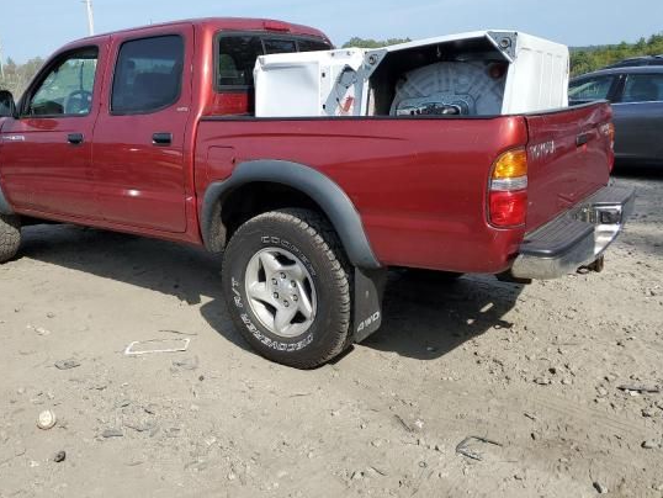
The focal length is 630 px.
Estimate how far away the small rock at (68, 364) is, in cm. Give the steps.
Opposite edges: (54, 366), (79, 362)
Real size ≈ 14.3 cm
Size in pixels = √((79 - 54)² + (366 - 362)²) = 25 px
Depth = focal length · real size / size in pixels = 630 · 14.3 / 25 = 360.4 cm
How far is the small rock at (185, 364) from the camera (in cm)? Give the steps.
Opposite edges: (173, 366), (198, 362)
Real size ≈ 14.6 cm
Size in pixels = √((198 - 173)² + (366 - 362)²) = 25 px
Depth = focal length · real size / size in pixels = 630 · 14.6 / 25 = 367.9 cm
